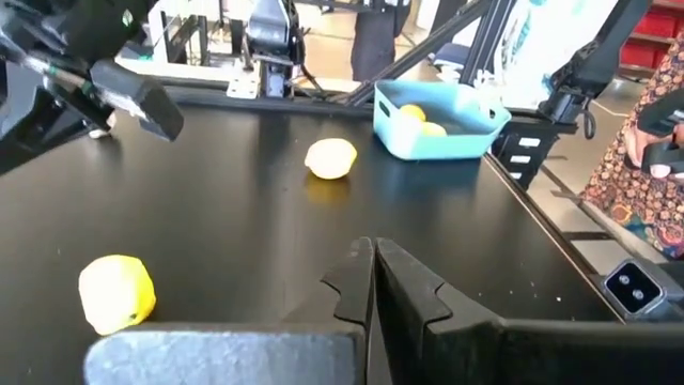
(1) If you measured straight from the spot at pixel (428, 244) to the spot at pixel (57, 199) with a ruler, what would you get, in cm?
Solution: ~40.2 cm
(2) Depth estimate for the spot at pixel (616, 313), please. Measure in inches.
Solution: It's 13.9 in away.
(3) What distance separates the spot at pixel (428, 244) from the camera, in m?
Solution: It's about 0.393 m away.
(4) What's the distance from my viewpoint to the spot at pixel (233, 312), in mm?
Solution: The spot at pixel (233, 312) sits about 290 mm away.
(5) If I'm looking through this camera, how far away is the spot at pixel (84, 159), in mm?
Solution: Its depth is about 419 mm.
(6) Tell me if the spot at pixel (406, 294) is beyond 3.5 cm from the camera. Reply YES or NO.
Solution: YES
